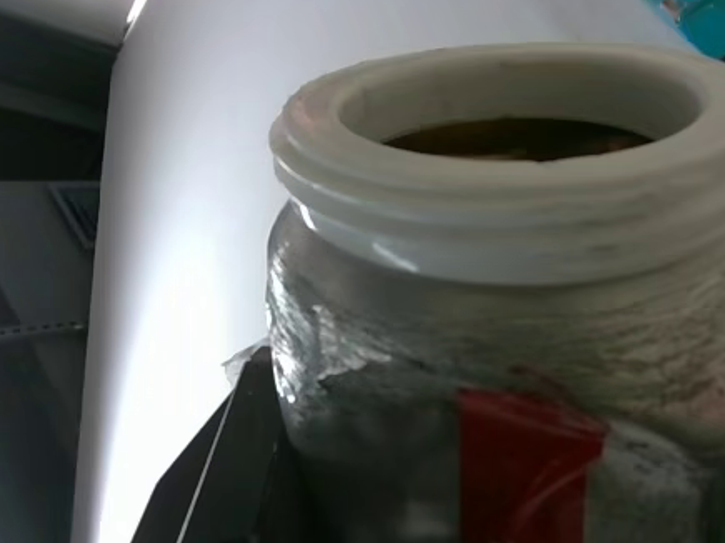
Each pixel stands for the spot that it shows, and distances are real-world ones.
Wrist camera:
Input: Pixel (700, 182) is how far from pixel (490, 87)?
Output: About 1 inch.
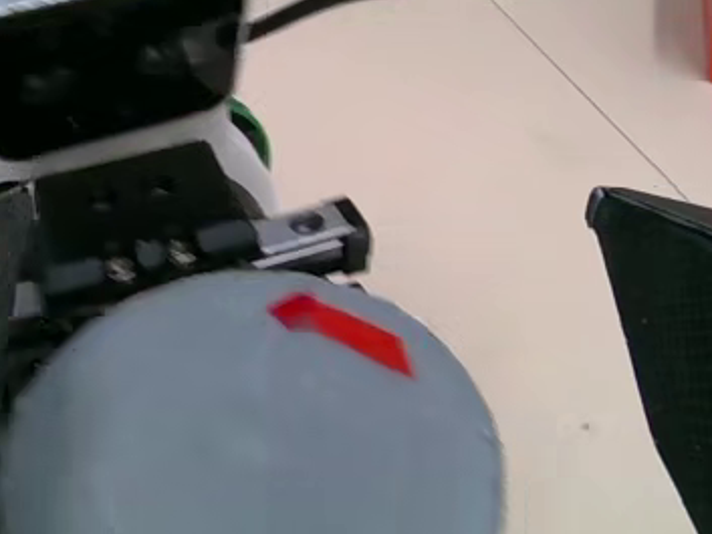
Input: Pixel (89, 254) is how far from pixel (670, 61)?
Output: About 19 inches.
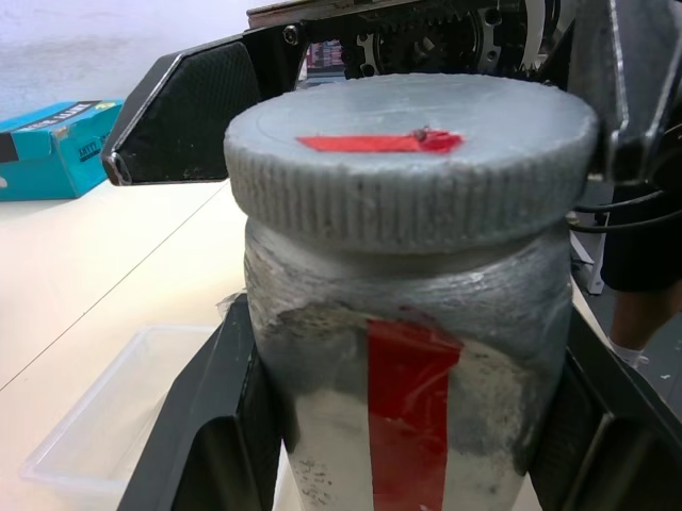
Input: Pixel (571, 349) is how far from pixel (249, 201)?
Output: About 2 inches.
